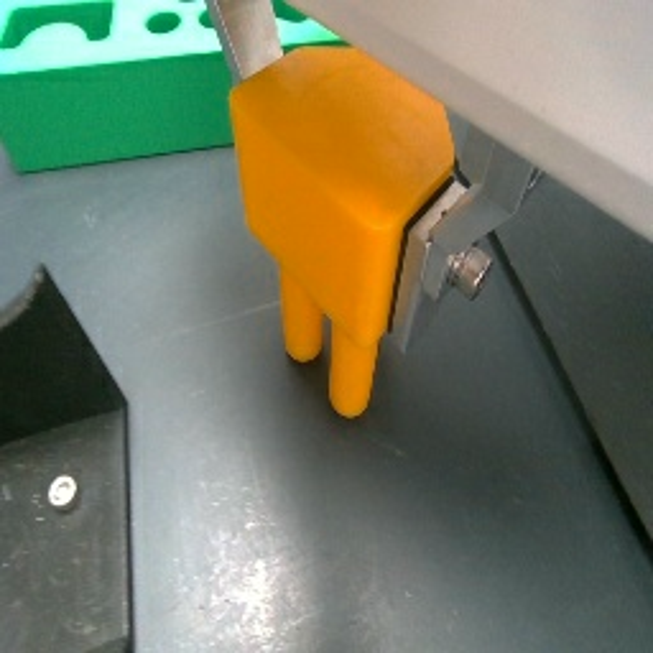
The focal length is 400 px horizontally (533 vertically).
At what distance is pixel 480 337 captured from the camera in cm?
20.9

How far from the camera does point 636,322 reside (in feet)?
0.573

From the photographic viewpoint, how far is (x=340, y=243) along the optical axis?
120mm

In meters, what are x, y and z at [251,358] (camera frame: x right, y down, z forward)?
(-0.034, 0.012, 0.200)

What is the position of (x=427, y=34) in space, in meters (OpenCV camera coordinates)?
(0.019, -0.038, 0.068)

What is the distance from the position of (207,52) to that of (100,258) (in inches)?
4.24

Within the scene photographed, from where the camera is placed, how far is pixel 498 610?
0.155 meters

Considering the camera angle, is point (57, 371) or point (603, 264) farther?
point (603, 264)

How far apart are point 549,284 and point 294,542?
15.9 centimetres

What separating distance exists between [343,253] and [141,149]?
0.643 feet

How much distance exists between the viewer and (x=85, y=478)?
0.543 ft

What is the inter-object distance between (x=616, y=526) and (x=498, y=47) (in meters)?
0.177

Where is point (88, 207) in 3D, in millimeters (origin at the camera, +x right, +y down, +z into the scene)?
(-141, -54, 241)

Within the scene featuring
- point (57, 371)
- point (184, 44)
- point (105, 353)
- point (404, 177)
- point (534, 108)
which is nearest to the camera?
point (534, 108)

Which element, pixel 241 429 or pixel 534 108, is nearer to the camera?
pixel 534 108

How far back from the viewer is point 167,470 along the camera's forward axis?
0.572ft

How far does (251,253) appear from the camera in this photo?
229 millimetres

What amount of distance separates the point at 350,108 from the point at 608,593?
173mm

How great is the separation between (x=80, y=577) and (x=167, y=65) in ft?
0.656

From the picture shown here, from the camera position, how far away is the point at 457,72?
67mm

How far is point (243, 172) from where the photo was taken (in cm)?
14.4

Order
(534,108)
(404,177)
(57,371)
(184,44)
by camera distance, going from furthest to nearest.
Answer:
1. (184,44)
2. (57,371)
3. (404,177)
4. (534,108)

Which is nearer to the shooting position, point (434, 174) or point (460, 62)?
point (460, 62)
